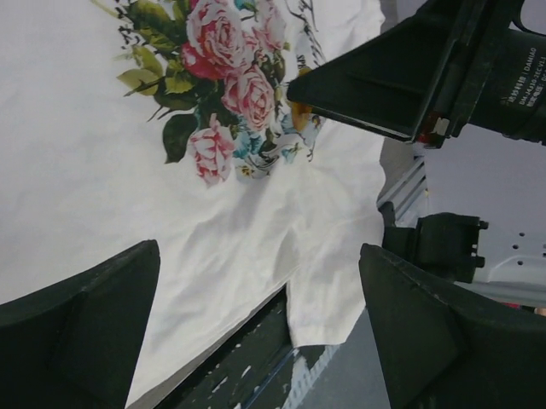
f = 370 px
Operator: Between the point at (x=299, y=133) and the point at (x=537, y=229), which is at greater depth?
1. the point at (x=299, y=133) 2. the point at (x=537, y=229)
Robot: 2
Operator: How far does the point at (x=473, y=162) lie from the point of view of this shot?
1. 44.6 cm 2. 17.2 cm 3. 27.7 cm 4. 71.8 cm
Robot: 4
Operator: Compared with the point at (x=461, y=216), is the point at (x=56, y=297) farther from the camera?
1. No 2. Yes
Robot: 1
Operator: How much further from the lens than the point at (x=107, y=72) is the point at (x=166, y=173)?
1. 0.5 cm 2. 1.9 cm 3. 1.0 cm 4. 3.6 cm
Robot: 4
